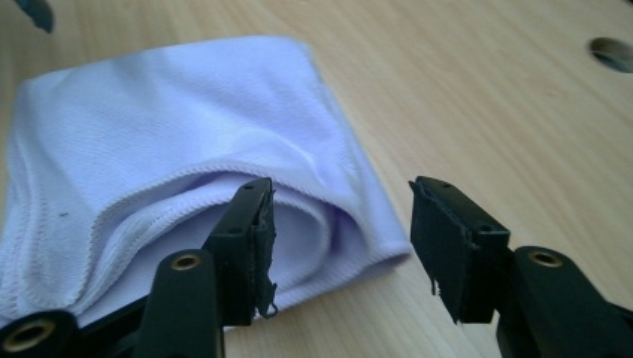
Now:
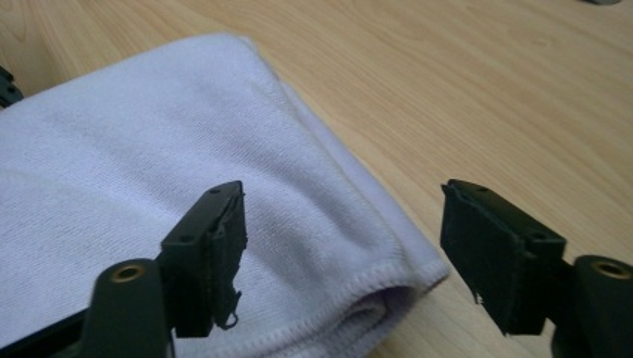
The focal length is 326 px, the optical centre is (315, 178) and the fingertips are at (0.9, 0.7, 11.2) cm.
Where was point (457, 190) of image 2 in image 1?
[422, 186]
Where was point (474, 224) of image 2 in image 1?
[434, 219]
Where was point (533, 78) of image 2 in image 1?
[535, 124]
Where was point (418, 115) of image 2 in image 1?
[428, 134]
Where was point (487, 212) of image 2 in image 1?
[444, 207]
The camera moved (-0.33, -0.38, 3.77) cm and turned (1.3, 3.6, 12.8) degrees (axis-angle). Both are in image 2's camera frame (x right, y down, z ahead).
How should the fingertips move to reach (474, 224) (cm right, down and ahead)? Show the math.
Match in image 1: (434, 219)
Lens distortion: small
Without the rotation = (434, 219) rotated by (-1.3, -3.6, -12.8) degrees = (418, 201)
Disparity in x = 418 - 474 = -56 px
Pixels from centre = 418 - 315 = 103 px
Depth = (focal length * move right - pixels from centre * move ahead) / disparity = (326 * (-0.33) - 103 * 3.77) / (-56) = (-107.58 - 388.31) / (-56) = -495.89 / (-56) = 8.9 cm
Right of the camera = (x - centre x) * depth / focal length = (474 - 315) * 8.9 / 326 = 4.3 cm
Down from the camera = (y - centre y) * depth / focal length = (224 - 178) * 8.9 / 326 = 1.3 cm
Offset = (right, down, depth) - fingertips = (4.3, 1.3, 8.9) - (0.9, 0.7, 11.2) = (3.4, 0.6, -2.3) cm
Between the fingers? maybe
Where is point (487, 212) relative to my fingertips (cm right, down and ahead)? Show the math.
Match in image 1: (444, 207)
Lens distortion: small
Without the rotation = (444, 207) rotated by (-1.3, -3.6, -12.8) degrees = (425, 187)
Disparity in x = 425 - 487 = -62 px
Pixels from centre = 425 - 315 = 110 px
Depth = (focal length * move right - pixels from centre * move ahead) / disparity = (326 * (-0.33) - 110 * 3.77) / (-62) = (-107.58 - 414.7) / (-62) = -522.28 / (-62) = 8.4 cm
Right of the camera = (x - centre x) * depth / focal length = (487 - 315) * 8.4 / 326 = 4.4 cm
Down from the camera = (y - centre y) * depth / focal length = (212 - 178) * 8.4 / 326 = 0.9 cm
Offset = (right, down, depth) - fingertips = (4.4, 0.9, 8.4) - (0.9, 0.7, 11.2) = (3.5, 0.2, -2.8) cm
Between the fingers? maybe
